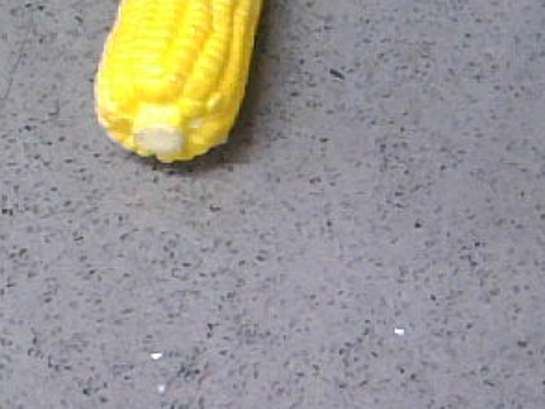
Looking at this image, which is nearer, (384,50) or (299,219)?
(299,219)

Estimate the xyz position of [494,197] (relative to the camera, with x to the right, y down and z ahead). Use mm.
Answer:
(77, -3, 319)

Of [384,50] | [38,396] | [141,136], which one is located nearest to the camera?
[38,396]

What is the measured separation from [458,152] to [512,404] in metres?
0.096

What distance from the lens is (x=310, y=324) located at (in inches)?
11.43

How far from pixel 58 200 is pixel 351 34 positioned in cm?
13.3

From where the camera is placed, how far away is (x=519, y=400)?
277mm

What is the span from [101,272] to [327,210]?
3.13 inches

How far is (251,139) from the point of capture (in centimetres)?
33.3

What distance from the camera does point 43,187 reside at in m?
0.319

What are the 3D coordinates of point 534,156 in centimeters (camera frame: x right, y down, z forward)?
(9.4, -1.7, 32.9)

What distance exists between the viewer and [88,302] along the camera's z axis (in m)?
0.294

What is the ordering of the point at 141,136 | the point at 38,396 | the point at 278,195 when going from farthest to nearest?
the point at 278,195
the point at 141,136
the point at 38,396

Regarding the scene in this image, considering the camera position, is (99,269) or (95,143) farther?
(95,143)

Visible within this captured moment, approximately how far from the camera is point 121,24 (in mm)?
310

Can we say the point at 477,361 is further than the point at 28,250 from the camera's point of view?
No

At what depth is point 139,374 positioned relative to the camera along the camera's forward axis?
0.280m

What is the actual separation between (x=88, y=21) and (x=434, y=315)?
0.599 ft

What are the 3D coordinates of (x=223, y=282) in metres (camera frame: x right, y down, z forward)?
(-0.016, 0.025, 0.299)

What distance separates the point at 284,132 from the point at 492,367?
0.369 ft

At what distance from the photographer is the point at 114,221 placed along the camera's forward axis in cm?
31.2

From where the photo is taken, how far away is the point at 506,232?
31.1 cm

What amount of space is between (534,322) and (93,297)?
0.464 feet
